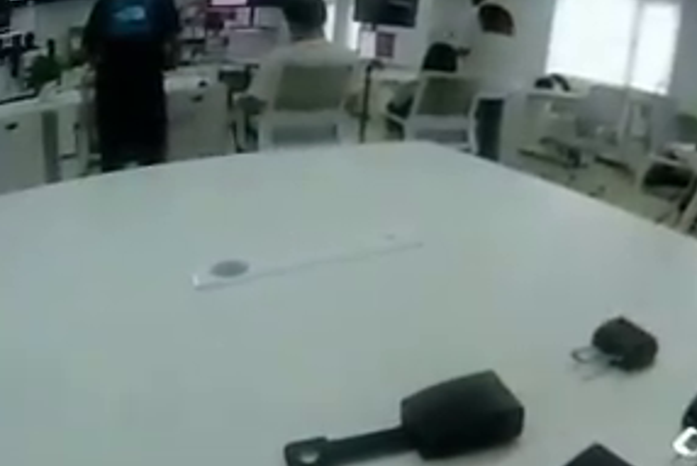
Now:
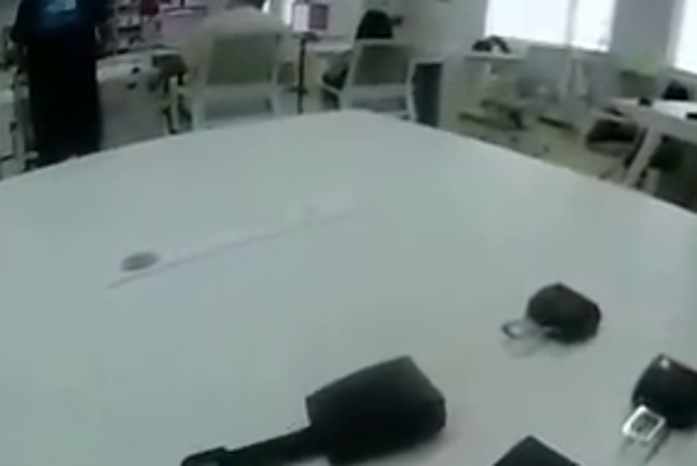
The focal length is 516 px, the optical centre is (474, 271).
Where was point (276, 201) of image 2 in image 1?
[357, 224]
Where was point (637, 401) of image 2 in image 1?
[687, 422]
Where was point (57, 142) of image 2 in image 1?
[120, 146]
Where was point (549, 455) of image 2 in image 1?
[613, 459]
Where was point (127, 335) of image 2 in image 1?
[224, 334]
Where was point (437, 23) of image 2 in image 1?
[501, 58]
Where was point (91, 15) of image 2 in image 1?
[161, 27]
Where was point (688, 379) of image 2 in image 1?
out of view
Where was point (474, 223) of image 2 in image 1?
[542, 258]
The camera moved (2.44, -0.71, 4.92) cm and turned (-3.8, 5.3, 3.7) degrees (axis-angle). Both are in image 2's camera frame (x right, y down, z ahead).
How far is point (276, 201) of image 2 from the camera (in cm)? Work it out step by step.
In image 1: (357, 224)
Lens distortion: too large to triangulate
Depth ≈ 63.2 cm
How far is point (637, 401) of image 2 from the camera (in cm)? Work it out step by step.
In image 1: (687, 422)
Lens distortion: too large to triangulate
Depth ≈ 34.0 cm
